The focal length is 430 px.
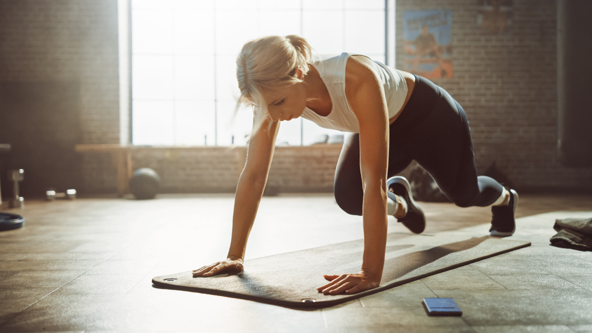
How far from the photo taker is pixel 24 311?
1.23m

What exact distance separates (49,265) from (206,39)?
17.6 feet

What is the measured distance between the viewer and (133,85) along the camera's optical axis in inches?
267

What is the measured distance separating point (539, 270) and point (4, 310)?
185 cm

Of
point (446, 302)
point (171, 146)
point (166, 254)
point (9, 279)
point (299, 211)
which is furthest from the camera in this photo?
point (171, 146)

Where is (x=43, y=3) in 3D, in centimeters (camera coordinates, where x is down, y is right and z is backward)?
(-245, -380, -646)

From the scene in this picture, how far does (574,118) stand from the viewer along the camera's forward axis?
3521 millimetres

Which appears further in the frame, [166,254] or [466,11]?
[466,11]

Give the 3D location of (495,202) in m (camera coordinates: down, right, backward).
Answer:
(0.19, 1.06, -2.28)

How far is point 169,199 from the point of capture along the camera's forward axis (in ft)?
18.3

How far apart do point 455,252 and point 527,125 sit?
17.8 ft

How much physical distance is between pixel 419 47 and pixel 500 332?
604 cm

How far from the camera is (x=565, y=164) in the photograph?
12.3 ft

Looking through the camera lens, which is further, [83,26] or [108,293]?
[83,26]

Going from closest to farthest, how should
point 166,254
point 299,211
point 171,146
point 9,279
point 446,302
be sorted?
1. point 446,302
2. point 9,279
3. point 166,254
4. point 299,211
5. point 171,146

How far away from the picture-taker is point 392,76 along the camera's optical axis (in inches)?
64.6

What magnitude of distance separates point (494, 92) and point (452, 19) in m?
1.28

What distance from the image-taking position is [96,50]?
649cm

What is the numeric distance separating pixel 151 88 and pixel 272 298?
606cm

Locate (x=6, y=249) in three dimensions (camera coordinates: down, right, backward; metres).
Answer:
(0.43, -1.50, -2.23)

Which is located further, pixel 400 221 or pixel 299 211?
pixel 299 211

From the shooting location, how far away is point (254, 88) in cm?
124

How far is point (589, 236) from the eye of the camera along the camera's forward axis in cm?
214
